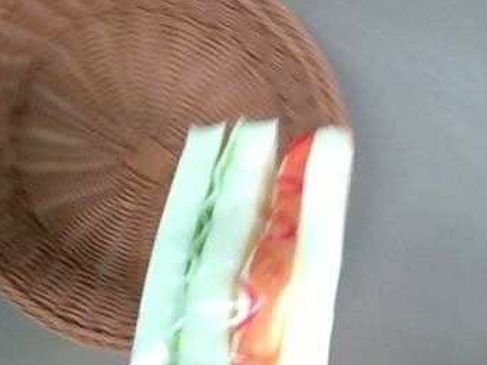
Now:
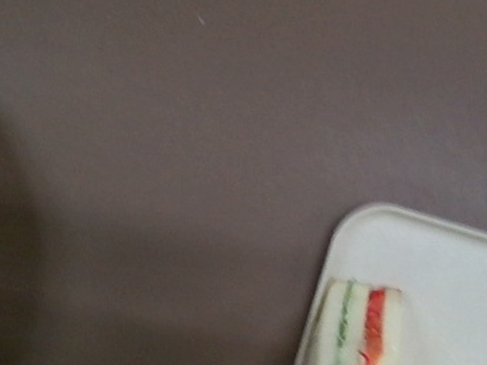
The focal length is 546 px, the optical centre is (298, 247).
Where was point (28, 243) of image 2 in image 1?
[364, 191]
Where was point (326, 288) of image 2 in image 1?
out of view
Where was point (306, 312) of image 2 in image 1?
out of view
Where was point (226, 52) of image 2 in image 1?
out of view
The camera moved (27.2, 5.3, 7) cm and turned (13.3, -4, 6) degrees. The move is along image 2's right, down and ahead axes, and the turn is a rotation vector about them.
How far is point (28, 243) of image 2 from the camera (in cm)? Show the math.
Match in image 1: (364, 191)
Lens distortion: small
With the camera's turn undone = (364, 191) rotated by (-13.3, 4, -6) degrees = (404, 309)
Disparity in x = 404 - 28 = 376 px
Pixels from centre = 404 - 298 = 106 px
Depth = (focal length · move right - pixels from centre · move ahead) / disparity = (546 · 27.2 - 106 · 7) / 376 = (14851.2 - 742) / 376 = 14109.2 / 376 = 37.5 cm
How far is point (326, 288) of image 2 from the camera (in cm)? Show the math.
Match in image 1: out of view, so can't triangulate
Depth ≈ 36.9 cm
